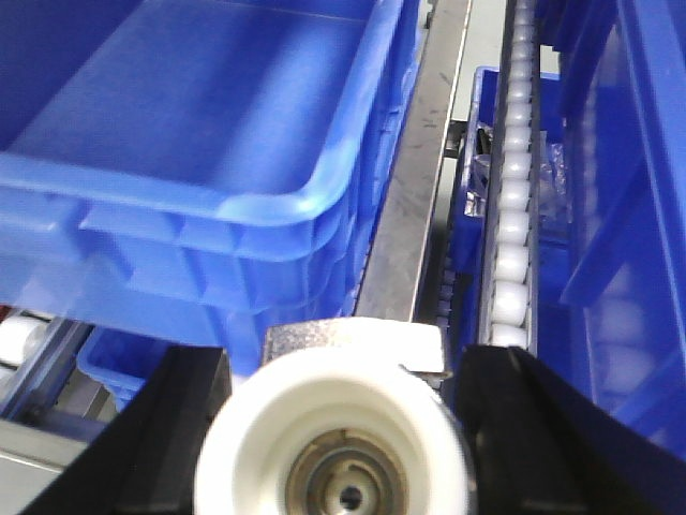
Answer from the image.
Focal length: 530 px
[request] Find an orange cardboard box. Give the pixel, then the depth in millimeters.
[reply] orange cardboard box not found
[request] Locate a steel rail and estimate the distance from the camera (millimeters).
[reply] (413, 215), 389mm
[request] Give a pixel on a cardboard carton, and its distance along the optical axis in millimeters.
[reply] no cardboard carton in this image
